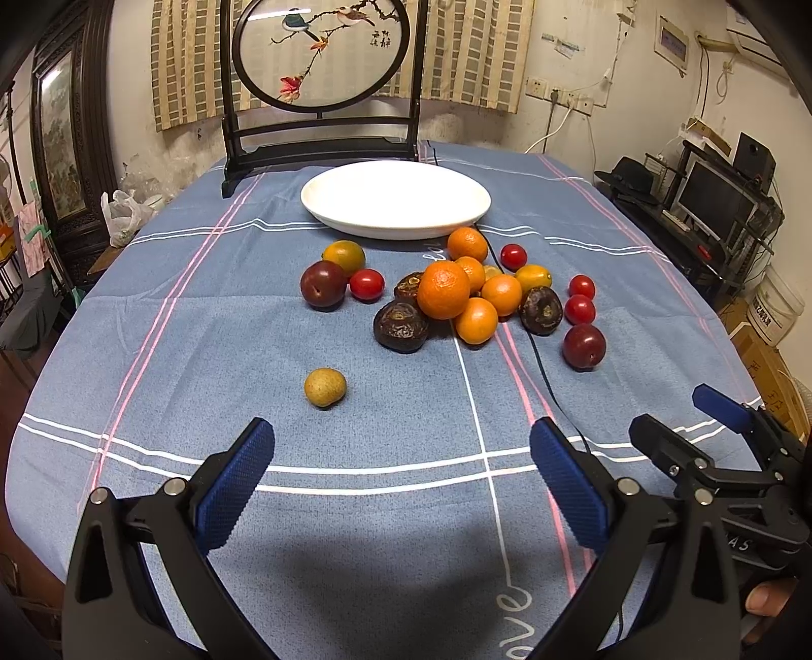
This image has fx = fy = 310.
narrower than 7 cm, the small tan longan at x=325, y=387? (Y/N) Y
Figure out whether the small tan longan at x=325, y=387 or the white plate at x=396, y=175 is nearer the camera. the small tan longan
